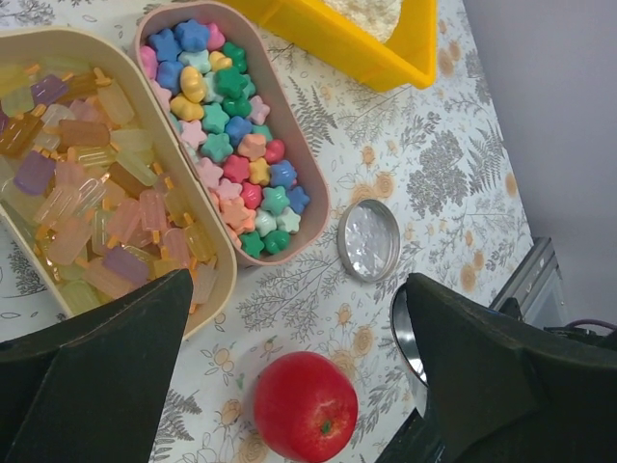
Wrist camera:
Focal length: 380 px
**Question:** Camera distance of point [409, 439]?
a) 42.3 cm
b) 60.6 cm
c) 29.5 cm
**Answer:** a

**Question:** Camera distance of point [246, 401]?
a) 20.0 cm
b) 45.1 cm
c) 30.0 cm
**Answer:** c

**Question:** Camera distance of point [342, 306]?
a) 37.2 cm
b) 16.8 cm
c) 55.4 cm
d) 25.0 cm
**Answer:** a

